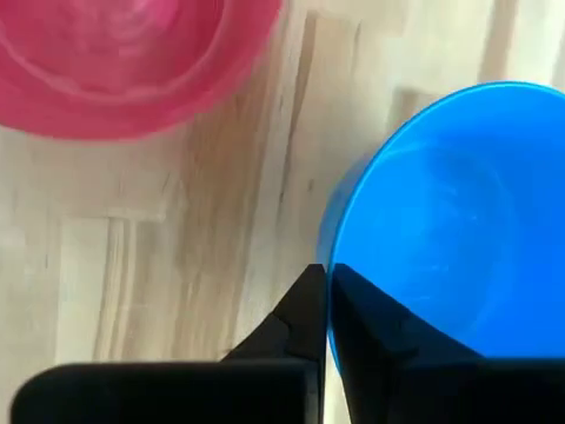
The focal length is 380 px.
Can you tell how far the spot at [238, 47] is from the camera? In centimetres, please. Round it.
~16 centimetres
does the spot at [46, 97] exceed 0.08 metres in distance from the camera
yes
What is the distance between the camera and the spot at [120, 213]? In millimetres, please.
~161 millimetres
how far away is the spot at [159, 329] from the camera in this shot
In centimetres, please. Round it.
~17 centimetres
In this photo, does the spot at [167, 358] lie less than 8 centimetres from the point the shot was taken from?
no
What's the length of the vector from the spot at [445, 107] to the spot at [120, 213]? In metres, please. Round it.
~0.13 metres
